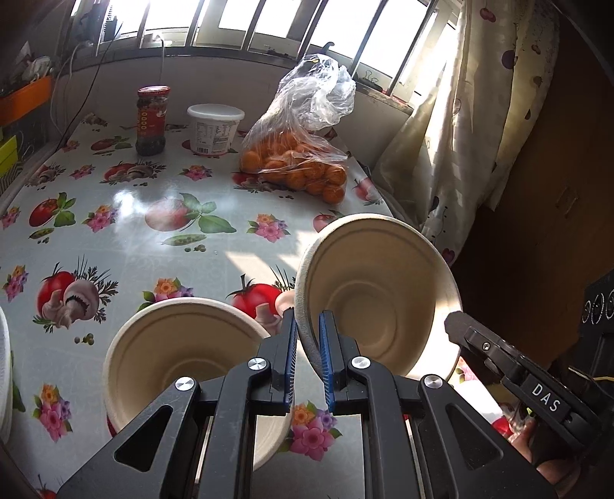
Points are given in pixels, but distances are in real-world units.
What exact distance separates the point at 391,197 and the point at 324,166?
14.54 inches

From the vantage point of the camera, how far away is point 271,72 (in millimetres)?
438

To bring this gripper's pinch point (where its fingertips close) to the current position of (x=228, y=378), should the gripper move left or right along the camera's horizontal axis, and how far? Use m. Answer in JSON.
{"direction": "left", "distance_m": 0.026}

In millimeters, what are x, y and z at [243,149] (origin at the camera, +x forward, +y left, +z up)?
(366, 106, 185)

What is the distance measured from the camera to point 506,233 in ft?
2.179

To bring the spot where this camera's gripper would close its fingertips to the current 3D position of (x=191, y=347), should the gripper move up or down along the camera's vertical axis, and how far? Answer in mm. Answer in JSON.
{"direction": "down", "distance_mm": 36}

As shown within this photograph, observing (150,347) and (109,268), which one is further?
(109,268)

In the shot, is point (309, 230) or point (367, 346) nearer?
point (367, 346)

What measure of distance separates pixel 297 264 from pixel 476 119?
21.45 inches

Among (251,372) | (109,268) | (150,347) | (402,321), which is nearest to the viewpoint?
(251,372)

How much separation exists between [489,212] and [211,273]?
3.166ft

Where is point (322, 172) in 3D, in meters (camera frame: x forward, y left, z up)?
(0.390, -0.030, 0.148)

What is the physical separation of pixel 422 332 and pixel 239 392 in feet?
0.494

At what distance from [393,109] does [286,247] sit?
0.586m

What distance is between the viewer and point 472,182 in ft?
1.495

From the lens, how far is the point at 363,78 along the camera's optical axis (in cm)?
52.4

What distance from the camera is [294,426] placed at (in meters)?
0.164

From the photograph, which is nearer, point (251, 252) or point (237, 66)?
point (251, 252)

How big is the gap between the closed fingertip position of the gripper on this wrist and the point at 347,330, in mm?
53

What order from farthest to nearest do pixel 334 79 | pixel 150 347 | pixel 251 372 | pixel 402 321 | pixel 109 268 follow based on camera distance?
pixel 334 79, pixel 109 268, pixel 402 321, pixel 150 347, pixel 251 372

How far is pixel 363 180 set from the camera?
48.2 cm

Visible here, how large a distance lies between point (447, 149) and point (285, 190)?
0.419m

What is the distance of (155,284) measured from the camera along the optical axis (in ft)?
0.686

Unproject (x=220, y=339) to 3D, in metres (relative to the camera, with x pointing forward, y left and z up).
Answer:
(0.164, 0.064, -0.062)

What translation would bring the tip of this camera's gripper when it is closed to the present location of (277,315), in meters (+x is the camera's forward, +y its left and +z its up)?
(0.106, 0.029, -0.024)

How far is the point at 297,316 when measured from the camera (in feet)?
0.375

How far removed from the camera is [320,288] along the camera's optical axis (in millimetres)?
156
